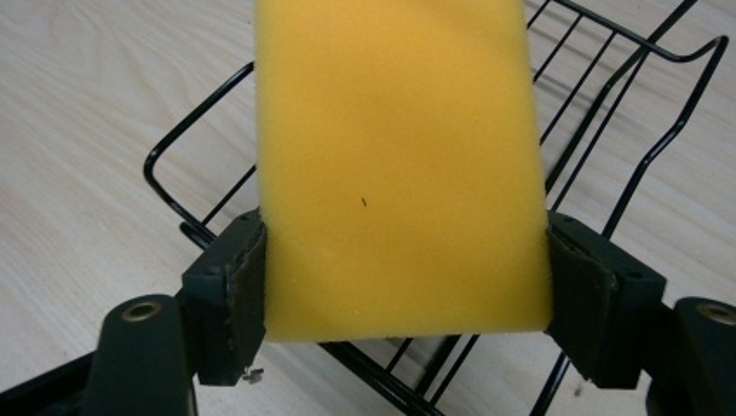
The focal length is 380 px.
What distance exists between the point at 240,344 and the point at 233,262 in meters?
0.016

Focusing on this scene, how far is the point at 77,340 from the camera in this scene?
162 mm

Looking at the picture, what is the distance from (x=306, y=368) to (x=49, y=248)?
0.135m

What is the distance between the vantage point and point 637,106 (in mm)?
206

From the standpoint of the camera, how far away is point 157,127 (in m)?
0.201

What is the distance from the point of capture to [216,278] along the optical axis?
66 millimetres

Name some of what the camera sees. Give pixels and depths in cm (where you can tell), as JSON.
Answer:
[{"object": "yellow sponge", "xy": [400, 163], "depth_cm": 8.7}, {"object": "black wire basket", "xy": [625, 78]}]

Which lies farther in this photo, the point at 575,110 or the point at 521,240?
the point at 575,110

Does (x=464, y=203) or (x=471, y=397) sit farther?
(x=471, y=397)

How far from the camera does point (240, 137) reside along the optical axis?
0.197 m

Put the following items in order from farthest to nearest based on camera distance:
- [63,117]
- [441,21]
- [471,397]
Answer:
[63,117] → [471,397] → [441,21]

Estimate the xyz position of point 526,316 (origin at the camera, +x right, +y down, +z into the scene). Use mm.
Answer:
(36, 25, 86)

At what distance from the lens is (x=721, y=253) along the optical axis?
0.176 m

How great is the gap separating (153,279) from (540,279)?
16.2 centimetres

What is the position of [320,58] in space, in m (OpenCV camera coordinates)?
(-0.011, -0.035, 0.089)

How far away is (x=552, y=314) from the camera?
0.284 ft

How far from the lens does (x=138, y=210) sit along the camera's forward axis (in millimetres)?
183
